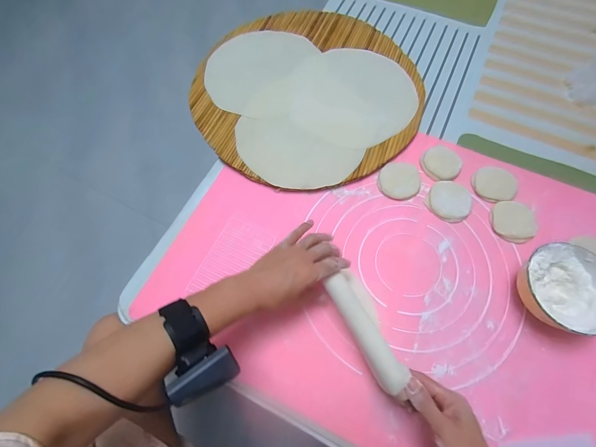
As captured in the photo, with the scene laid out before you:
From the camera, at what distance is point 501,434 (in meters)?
0.377

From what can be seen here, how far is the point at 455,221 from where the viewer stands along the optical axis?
1.606 feet

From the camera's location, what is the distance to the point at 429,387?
1.105 feet

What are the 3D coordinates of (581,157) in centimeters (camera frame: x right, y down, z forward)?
(52.4, -12.2, 55.2)

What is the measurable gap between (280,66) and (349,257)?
41.2 centimetres

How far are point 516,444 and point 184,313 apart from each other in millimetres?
435

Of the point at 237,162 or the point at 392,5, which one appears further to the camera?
the point at 392,5

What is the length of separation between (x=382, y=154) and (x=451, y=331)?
0.304 meters

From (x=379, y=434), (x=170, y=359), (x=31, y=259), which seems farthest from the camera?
(x=31, y=259)

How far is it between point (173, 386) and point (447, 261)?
1.333 feet

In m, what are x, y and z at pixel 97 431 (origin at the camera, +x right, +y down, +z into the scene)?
(-0.174, 0.181, 0.260)

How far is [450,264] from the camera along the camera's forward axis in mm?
464

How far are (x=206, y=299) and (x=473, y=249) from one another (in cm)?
40.8

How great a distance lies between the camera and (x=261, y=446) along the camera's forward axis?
2.548 ft

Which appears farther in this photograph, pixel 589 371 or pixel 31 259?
pixel 31 259

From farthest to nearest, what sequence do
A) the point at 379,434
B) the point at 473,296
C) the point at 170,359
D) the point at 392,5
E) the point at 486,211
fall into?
the point at 392,5
the point at 486,211
the point at 473,296
the point at 379,434
the point at 170,359

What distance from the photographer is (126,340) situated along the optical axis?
279 millimetres

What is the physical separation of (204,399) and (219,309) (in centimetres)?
61.9

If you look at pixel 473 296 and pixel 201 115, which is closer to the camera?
pixel 473 296

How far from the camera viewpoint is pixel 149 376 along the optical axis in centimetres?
27.9

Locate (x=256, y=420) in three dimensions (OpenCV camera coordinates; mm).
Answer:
(-112, 532, 804)

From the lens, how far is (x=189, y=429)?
0.759 m

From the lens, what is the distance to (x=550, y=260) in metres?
0.410
